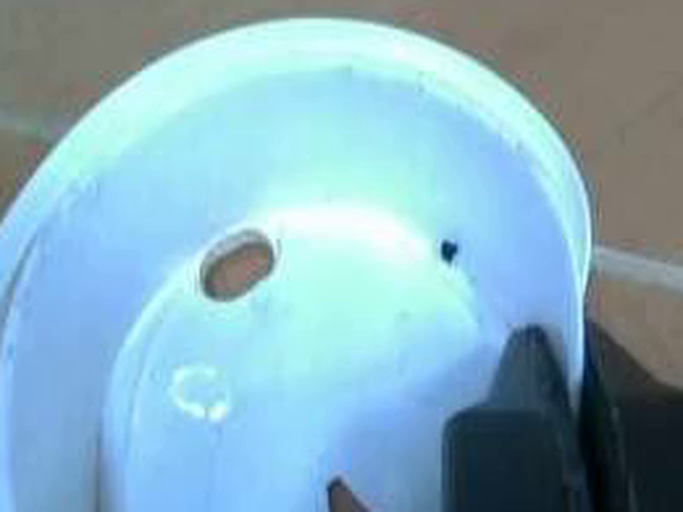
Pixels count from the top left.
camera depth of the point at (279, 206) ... 15 cm.
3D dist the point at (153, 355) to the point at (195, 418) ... 1 cm.
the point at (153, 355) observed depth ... 15 cm.
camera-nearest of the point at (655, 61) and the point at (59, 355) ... The point at (59, 355).
